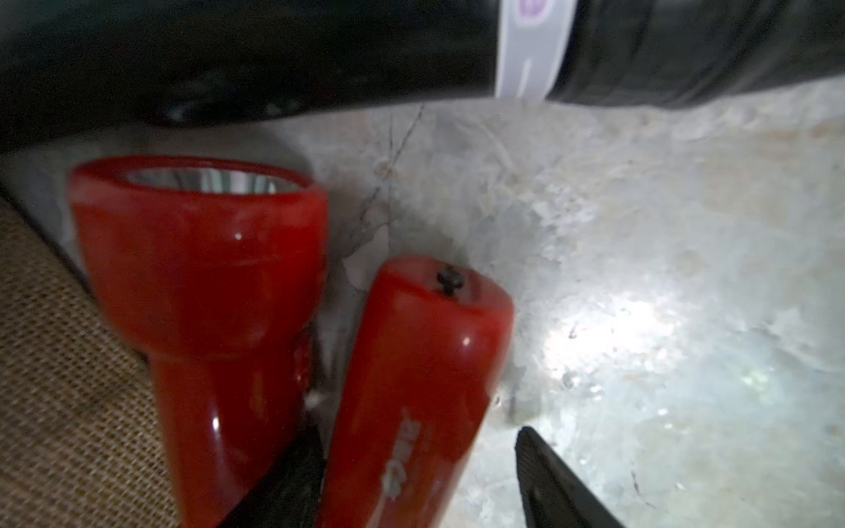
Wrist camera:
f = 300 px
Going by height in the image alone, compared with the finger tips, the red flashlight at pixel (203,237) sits higher.
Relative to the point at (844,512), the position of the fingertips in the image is higher.
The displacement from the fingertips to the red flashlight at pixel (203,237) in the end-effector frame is 0.038 metres to the left, 0.069 metres up and 0.013 metres back.
